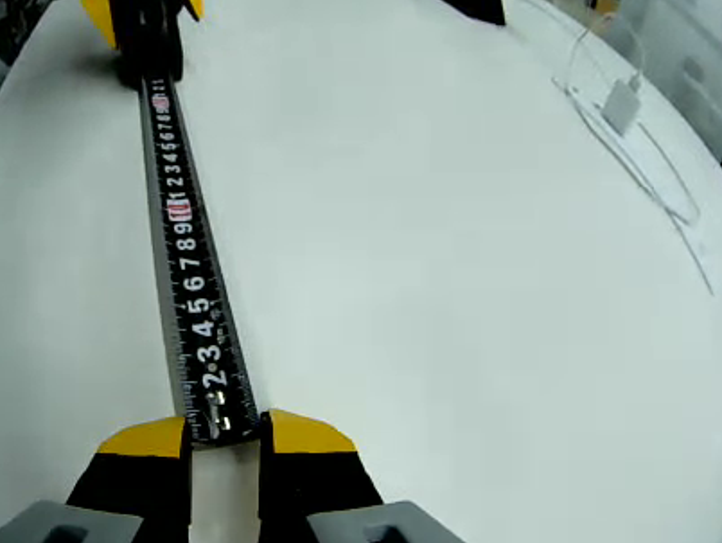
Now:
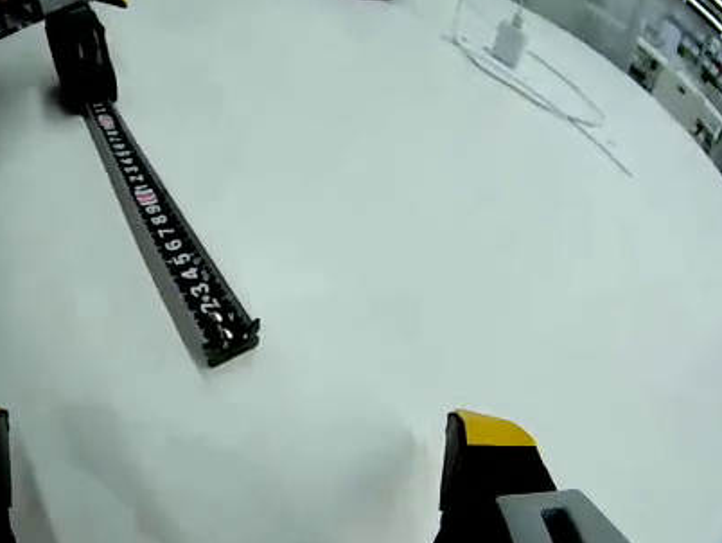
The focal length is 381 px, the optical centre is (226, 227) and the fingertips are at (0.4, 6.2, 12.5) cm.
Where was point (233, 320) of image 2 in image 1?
[237, 409]
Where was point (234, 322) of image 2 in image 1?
[237, 412]
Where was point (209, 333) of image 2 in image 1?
[201, 414]
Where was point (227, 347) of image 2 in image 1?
[217, 438]
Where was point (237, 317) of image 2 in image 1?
[243, 407]
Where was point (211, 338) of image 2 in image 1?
[201, 419]
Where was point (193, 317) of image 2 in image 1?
[189, 387]
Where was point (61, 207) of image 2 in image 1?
[87, 196]
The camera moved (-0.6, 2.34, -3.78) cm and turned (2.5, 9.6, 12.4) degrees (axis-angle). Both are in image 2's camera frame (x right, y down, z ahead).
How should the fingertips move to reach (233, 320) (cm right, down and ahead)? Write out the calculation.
Match in image 1: (237, 409)
Lens distortion: large, but it mostly cancels out here
With the camera's turn undone = (237, 409) rotated by (-2.5, -9.6, -12.4) degrees = (215, 430)
Shift in y = 430 - 320 = 110 px
Pixels from centre = 430 - 227 = 203 px
Depth = (focal length · move down - pixels from centre · move ahead) / shift = (381 · 2.34 - 203 · (-3.78)) / 110 = (891.54 - (-767.34)) / 110 = 1658.88 / 110 = 15.1 cm
Right of the camera = (x - centre x) · depth / focal length = (233 - 226) · 15.1 / 381 = 0.3 cm
Down from the camera = (y - centre y) · depth / focal length = (320 - 227) · 15.1 / 381 = 3.7 cm
Offset = (right, down, depth) - fingertips = (0.3, 3.7, 15.1) - (0.4, 6.2, 12.5) = (-0.1, -2.5, 2.6) cm
Between the fingers? no
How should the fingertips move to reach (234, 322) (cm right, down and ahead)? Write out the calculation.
Match in image 1: (237, 412)
Lens distortion: large, but it mostly cancels out here
With the camera's turn undone = (237, 412) rotated by (-2.5, -9.6, -12.4) degrees = (215, 433)
Shift in y = 433 - 322 = 111 px
Pixels from centre = 433 - 227 = 206 px
Depth = (focal length · move down - pixels from centre · move ahead) / shift = (381 · 2.34 - 206 · (-3.78)) / 111 = (891.54 - (-778.68)) / 111 = 1670.22 / 111 = 15.0 cm
Right of the camera = (x - centre x) · depth / focal length = (234 - 226) · 15.0 / 381 = 0.3 cm
Down from the camera = (y - centre y) · depth / focal length = (322 - 227) · 15.0 / 381 = 3.7 cm
Offset = (right, down, depth) - fingertips = (0.3, 3.7, 15.0) - (0.4, 6.2, 12.5) = (-0.1, -2.5, 2.5) cm
Between the fingers? no
